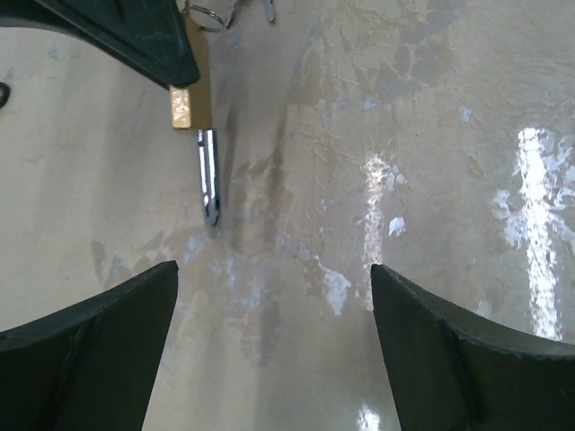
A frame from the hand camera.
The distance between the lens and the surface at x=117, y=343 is 9.6 centimetres.
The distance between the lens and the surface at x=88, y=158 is 30.0 centimetres.
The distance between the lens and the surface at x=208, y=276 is 22.4 centimetres.
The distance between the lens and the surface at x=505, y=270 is 16.3 centimetres.
